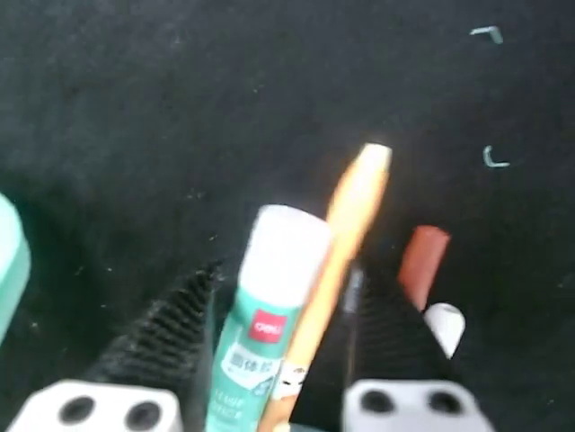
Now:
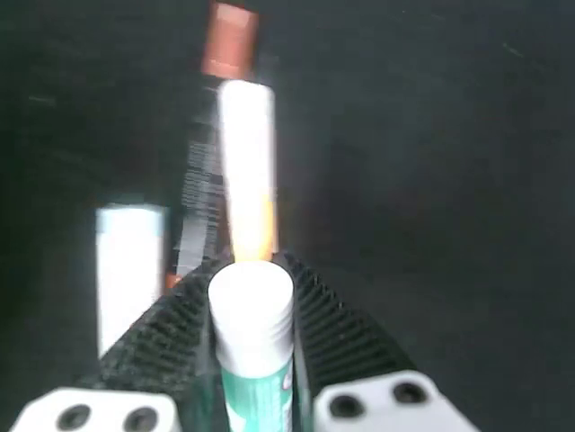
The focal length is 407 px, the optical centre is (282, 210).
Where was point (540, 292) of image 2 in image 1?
out of view
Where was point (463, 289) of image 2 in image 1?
out of view
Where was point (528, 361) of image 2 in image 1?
out of view
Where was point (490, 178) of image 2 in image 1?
out of view
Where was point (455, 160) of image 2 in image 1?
out of view
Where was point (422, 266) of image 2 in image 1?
out of view
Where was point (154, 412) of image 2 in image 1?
on the gripper
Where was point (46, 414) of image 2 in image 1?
on the gripper
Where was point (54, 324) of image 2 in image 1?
out of view
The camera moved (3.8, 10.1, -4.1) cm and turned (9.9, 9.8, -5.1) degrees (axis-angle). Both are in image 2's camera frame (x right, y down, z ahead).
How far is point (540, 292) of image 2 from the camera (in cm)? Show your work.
In image 1: out of view, so can't triangulate
Estimated depth ≈ 18.3 cm
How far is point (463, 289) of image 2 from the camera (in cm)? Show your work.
In image 1: out of view, so can't triangulate
Estimated depth ≈ 18.0 cm
